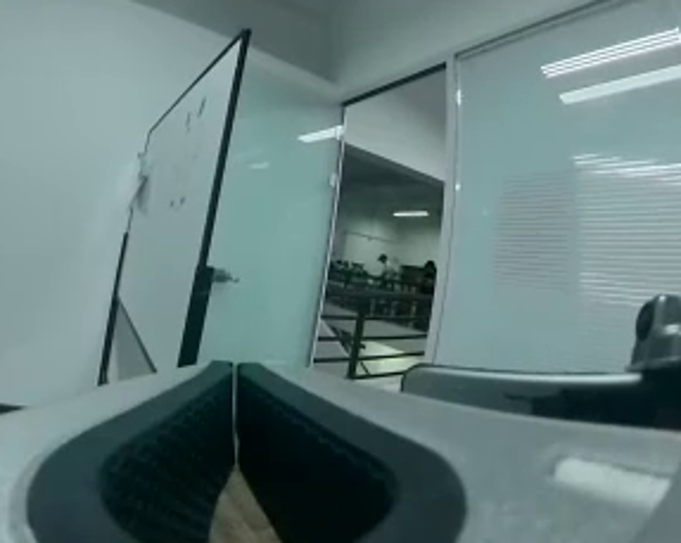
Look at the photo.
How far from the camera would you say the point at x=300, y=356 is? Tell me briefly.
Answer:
It's about 2.47 m away.
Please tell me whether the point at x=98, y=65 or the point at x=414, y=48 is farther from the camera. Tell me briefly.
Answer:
Looks like the point at x=414, y=48.
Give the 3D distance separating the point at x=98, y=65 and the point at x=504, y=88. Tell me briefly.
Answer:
approx 2.15 m
